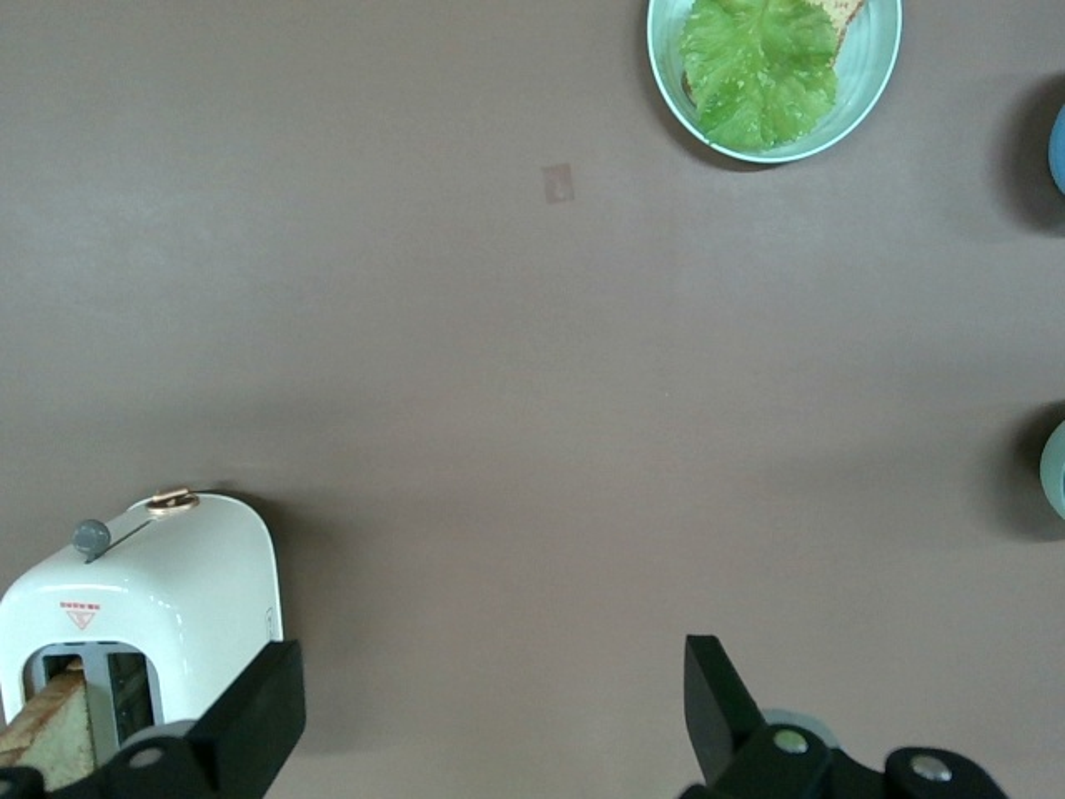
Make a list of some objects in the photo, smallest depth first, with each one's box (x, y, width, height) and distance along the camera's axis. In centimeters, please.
- white toaster: [0, 489, 283, 273]; 42.2 cm
- green lettuce leaf: [681, 0, 156, 151]; 49.3 cm
- light teal cup: [647, 0, 255, 163]; 51.2 cm

